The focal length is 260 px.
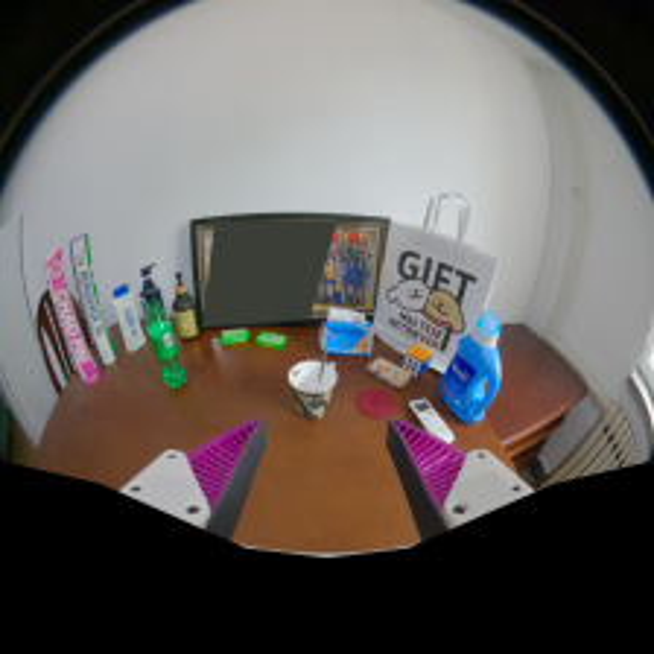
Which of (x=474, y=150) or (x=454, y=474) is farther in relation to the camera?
(x=474, y=150)

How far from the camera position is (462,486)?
7.1 cm

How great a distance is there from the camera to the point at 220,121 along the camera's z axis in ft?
1.74

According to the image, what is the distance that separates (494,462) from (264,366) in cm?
61.1

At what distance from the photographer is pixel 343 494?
360 millimetres

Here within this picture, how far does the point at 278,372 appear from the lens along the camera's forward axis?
2.057 ft

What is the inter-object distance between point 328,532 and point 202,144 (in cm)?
99.6

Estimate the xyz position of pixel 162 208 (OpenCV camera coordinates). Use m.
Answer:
(-0.538, -0.382, 0.633)

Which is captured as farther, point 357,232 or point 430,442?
point 357,232

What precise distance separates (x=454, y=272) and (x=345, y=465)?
47.8 centimetres

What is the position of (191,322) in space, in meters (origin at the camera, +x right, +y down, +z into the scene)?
(-0.406, -0.010, 0.687)

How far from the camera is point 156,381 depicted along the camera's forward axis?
0.55 m

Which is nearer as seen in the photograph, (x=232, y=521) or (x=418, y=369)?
(x=232, y=521)

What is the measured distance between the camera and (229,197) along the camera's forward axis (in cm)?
67.1

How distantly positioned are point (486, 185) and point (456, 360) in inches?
29.83

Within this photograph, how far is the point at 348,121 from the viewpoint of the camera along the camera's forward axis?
0.60 metres

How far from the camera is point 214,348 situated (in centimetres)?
68.9

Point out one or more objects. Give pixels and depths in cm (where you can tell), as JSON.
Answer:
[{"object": "red coaster", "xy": [378, 404], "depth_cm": 54.6}, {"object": "round wooden table", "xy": [278, 439], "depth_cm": 45.4}, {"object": "blue detergent bottle", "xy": [474, 372], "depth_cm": 46.1}, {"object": "white remote", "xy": [430, 418], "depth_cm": 48.8}, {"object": "white paper cup", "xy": [313, 389]}, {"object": "dark framed board", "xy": [264, 270]}]
